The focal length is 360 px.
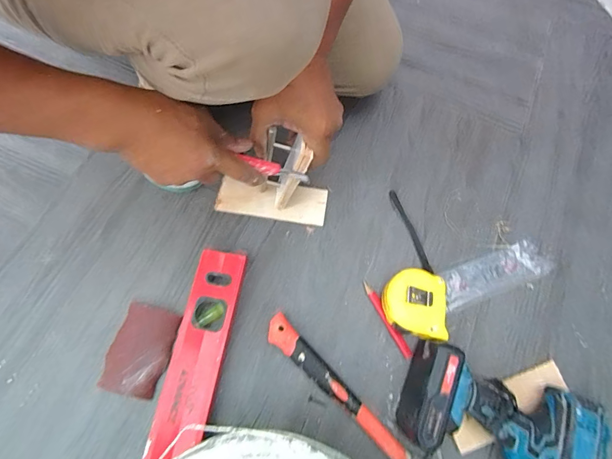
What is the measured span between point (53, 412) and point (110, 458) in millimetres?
90

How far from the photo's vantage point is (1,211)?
0.518m

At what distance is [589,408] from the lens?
410 millimetres

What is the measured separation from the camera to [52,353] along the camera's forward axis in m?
0.462

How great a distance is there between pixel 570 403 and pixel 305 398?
29.4 centimetres

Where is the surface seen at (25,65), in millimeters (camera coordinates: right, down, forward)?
(-219, -128, 274)

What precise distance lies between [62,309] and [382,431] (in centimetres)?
43.1

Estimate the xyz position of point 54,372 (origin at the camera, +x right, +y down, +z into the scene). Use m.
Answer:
(-0.312, 0.176, 0.455)

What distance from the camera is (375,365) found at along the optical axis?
470 millimetres

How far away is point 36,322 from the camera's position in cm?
47.3

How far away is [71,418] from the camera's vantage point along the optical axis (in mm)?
442

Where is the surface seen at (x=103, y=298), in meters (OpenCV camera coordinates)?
(-0.268, 0.091, 0.483)

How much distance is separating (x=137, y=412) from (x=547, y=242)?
0.592m

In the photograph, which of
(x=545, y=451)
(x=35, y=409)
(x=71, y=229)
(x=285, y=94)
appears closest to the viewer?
(x=285, y=94)

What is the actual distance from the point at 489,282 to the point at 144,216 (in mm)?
497

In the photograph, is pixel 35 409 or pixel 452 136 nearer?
pixel 35 409

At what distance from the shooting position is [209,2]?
19.7 centimetres

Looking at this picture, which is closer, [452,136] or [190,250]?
[190,250]

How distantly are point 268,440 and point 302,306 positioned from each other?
20.2 cm

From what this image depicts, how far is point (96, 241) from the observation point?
0.504m

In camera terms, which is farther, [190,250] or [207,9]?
[190,250]

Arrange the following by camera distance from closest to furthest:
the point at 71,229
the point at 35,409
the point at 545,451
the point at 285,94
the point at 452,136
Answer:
1. the point at 285,94
2. the point at 545,451
3. the point at 35,409
4. the point at 71,229
5. the point at 452,136

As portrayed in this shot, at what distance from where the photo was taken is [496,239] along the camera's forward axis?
0.526 metres
